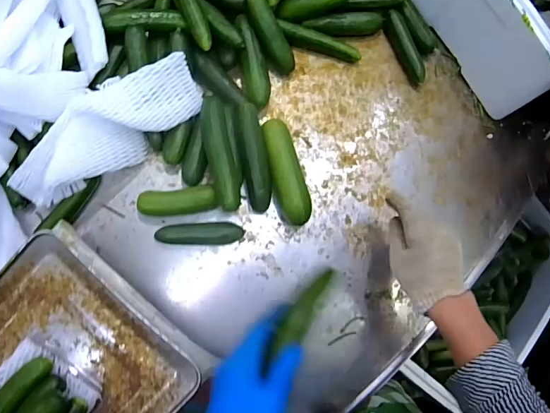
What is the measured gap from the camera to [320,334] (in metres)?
0.562

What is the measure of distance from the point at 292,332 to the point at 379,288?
0.235 meters

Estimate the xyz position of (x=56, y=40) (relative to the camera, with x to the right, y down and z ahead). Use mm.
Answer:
(-299, -219, 505)

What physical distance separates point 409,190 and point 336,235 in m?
0.129

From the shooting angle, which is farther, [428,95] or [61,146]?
[428,95]

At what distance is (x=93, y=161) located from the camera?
20.06 inches

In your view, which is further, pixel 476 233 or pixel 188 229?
pixel 476 233

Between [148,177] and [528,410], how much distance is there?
0.535 meters

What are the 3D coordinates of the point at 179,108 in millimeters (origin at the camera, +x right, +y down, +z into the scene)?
(-122, -123, 530)

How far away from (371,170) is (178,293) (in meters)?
0.311

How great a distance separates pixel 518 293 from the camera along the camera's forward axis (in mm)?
880

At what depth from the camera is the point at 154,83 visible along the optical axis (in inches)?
19.99

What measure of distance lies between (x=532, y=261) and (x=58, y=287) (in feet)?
3.182

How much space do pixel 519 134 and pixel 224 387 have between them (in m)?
0.617

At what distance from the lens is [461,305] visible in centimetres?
42.2

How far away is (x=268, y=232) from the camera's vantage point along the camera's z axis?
0.570 m

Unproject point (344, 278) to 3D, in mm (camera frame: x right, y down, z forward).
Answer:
(93, 98, 573)

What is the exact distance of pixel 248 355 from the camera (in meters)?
0.350

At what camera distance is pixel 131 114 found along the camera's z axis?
0.501 meters

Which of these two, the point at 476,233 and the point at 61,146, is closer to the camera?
the point at 61,146

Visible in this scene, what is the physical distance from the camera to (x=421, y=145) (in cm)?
61.9
